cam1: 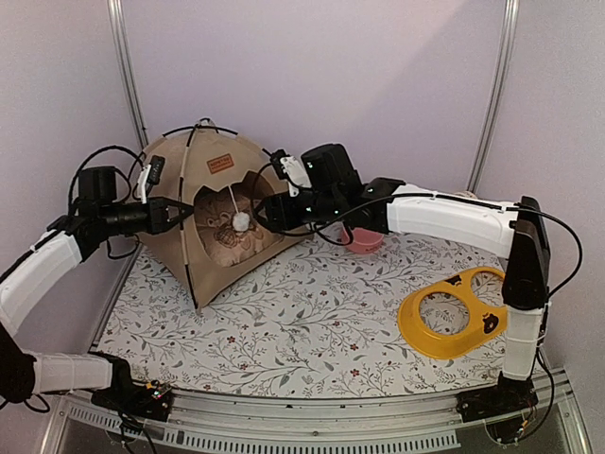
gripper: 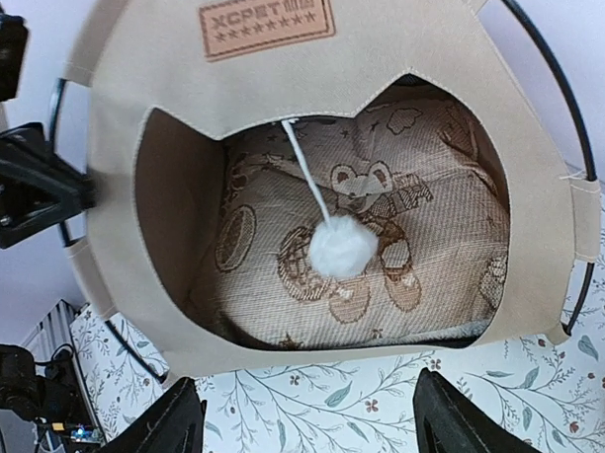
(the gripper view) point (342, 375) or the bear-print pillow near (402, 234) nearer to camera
bear-print pillow near (402, 234)
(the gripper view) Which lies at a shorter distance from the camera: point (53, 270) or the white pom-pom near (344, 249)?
white pom-pom near (344, 249)
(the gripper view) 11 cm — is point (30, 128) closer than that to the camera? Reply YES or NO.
NO.
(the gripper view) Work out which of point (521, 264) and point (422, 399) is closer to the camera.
point (422, 399)
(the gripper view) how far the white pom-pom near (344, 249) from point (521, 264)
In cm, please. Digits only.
12.0
